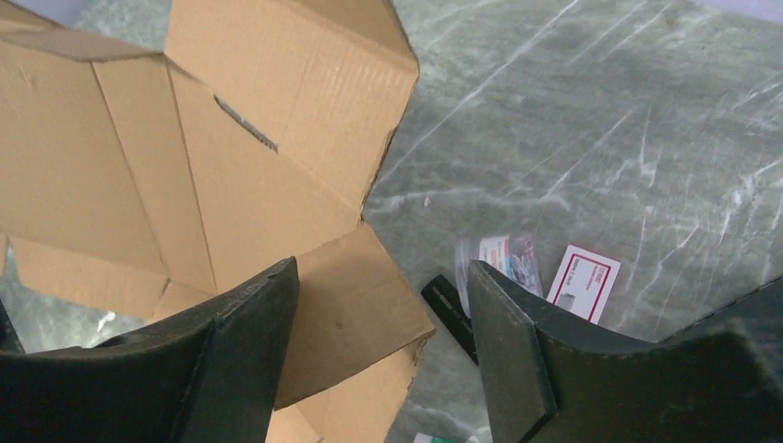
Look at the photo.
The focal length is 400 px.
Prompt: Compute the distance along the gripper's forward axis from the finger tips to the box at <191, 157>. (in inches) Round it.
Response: 5 in in the pointing direction.

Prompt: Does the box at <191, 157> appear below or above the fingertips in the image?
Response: The box at <191, 157> appears above the fingertips in the image.

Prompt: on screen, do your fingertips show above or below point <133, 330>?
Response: In the image, the fingertips are above point <133, 330>.

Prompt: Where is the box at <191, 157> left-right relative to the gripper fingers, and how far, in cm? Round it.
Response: Estimate: 15 cm left.

